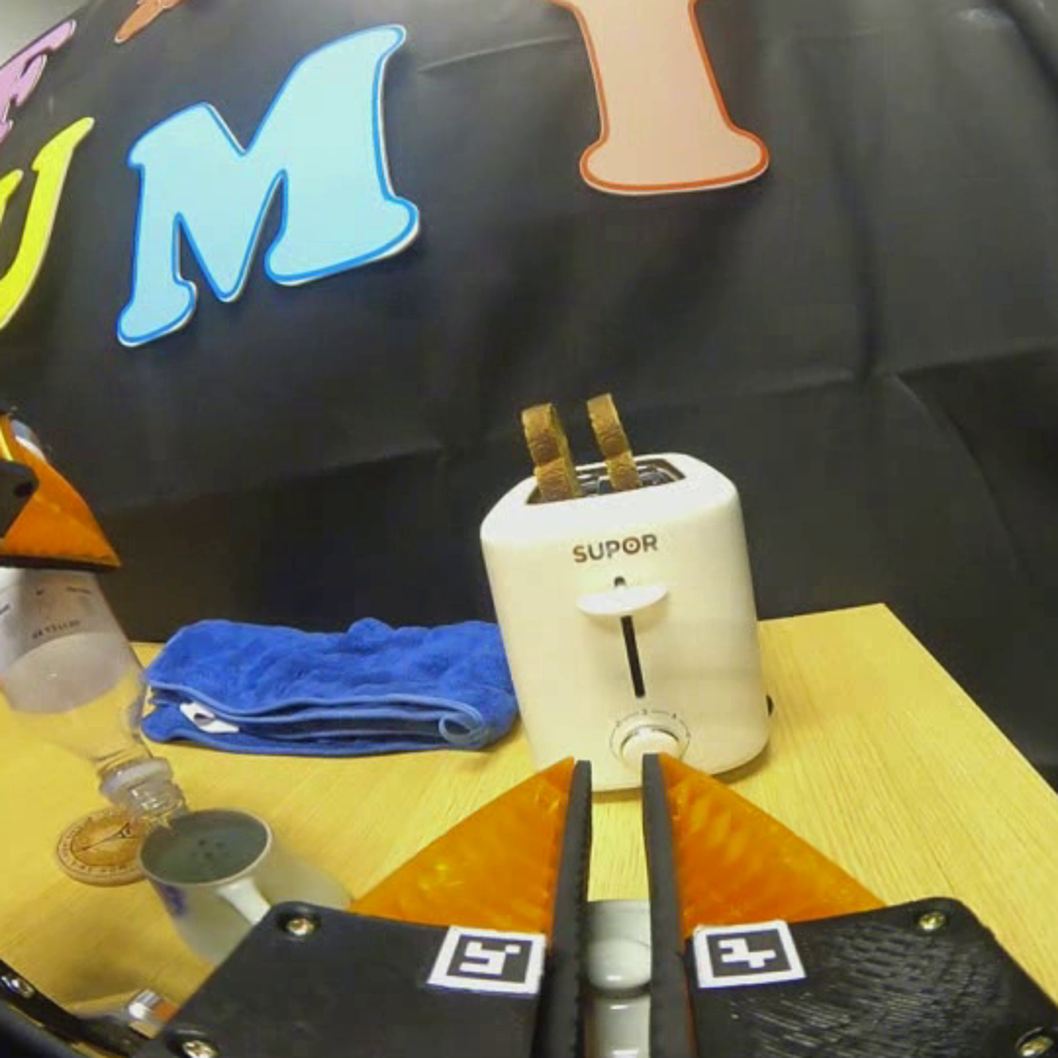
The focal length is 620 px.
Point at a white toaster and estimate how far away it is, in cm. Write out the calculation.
Location: (618, 571)
Endpoints: (504, 644), (753, 601)
Apparent size = √((753 - 504)² + (644 - 601)²) = 253 px
Real size ≈ 11.5 cm
Distance = focal length × real size / apparent size = 620 × 11.5 / 253 = 28.2 cm
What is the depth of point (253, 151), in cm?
44.3
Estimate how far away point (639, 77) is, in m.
0.431
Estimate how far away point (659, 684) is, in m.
0.267
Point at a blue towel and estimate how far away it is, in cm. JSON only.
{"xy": [375, 688], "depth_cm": 37.0}
